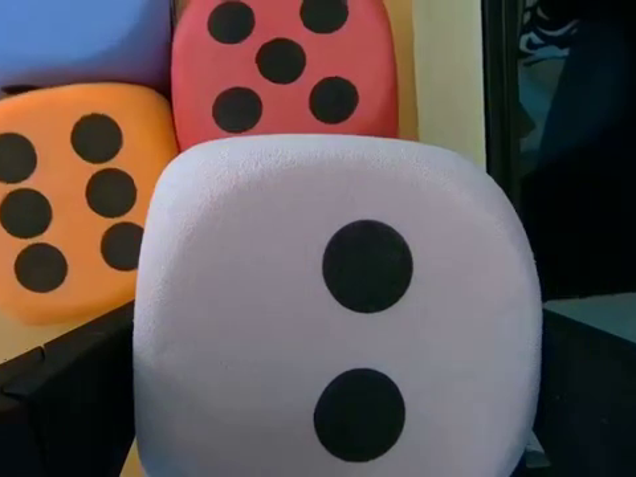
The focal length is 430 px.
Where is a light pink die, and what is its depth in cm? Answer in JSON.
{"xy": [337, 308], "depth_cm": 8.4}
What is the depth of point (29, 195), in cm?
14.4
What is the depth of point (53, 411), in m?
0.06
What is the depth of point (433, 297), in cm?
8.4
